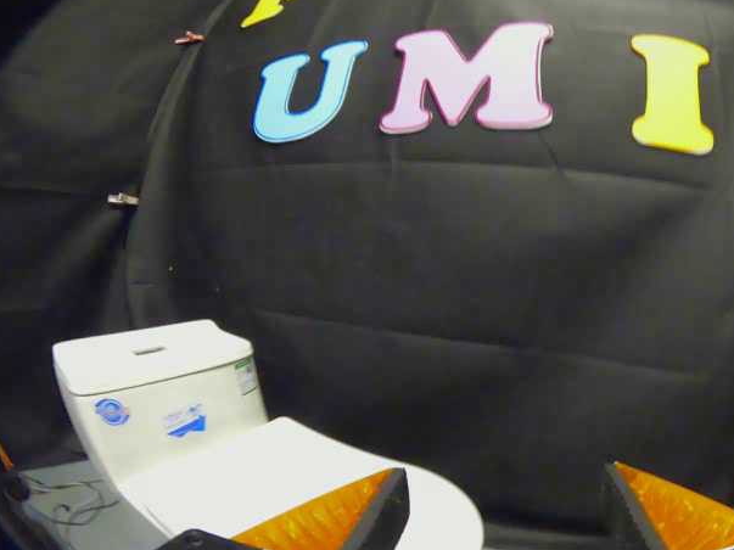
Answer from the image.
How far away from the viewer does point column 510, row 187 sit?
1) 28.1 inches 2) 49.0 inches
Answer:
1) 28.1 inches
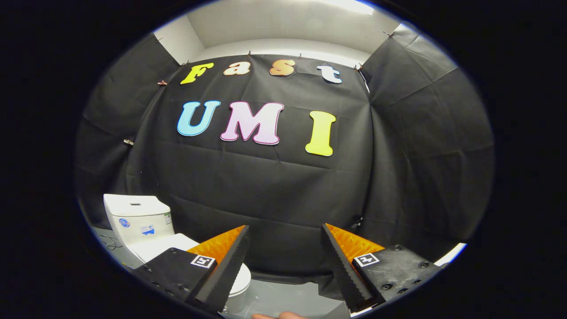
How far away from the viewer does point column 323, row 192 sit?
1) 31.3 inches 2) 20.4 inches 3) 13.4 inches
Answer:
1) 31.3 inches
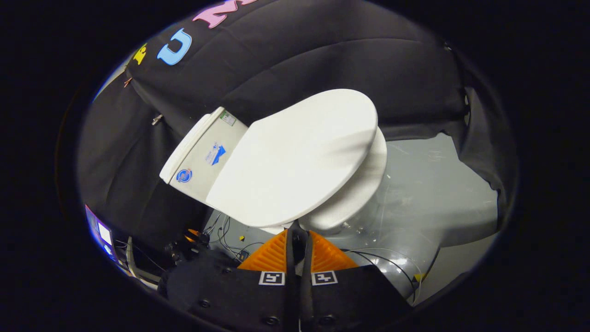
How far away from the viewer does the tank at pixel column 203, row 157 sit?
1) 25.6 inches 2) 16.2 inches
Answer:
2) 16.2 inches
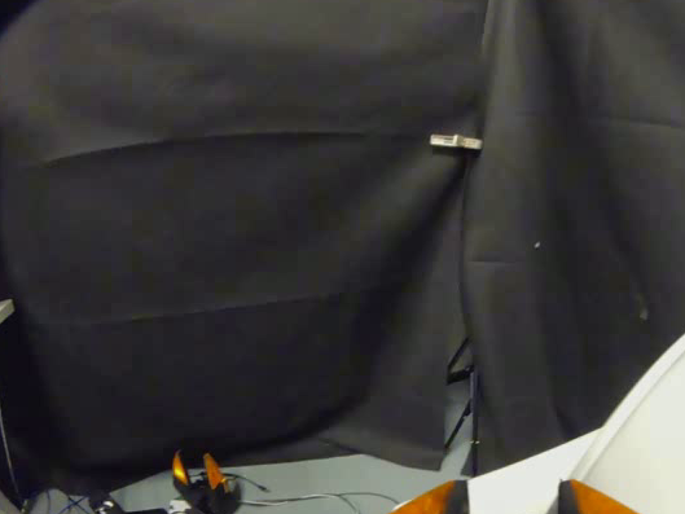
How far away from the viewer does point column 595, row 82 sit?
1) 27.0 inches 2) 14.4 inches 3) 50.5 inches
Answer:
1) 27.0 inches
